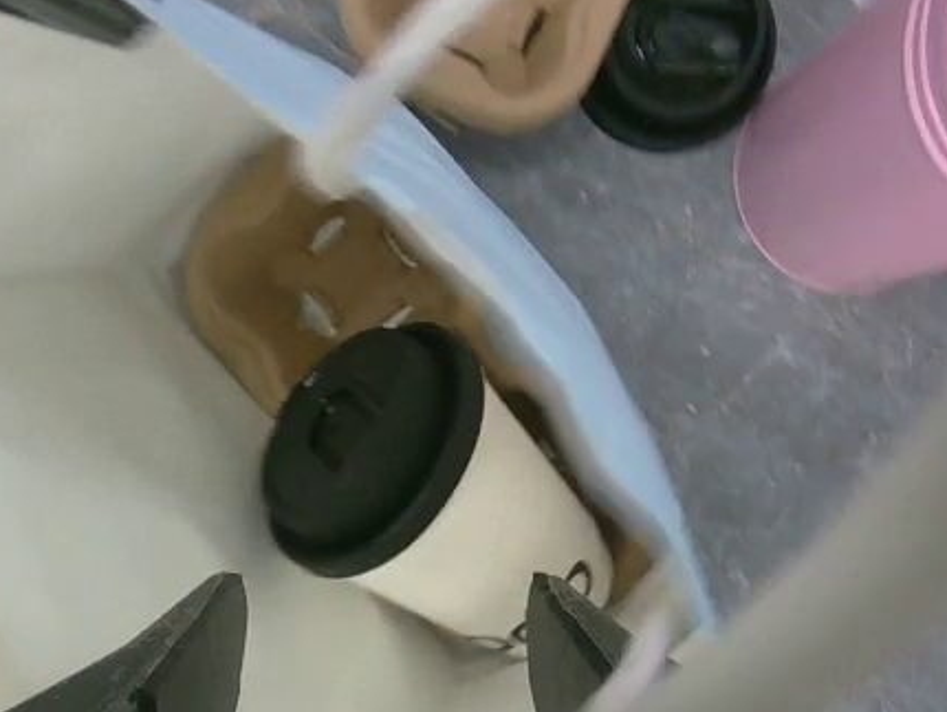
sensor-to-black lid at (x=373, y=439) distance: 25.5 cm
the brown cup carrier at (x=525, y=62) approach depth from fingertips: 28.6 cm
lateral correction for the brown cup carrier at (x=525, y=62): right
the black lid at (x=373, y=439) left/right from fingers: left 0.4 cm
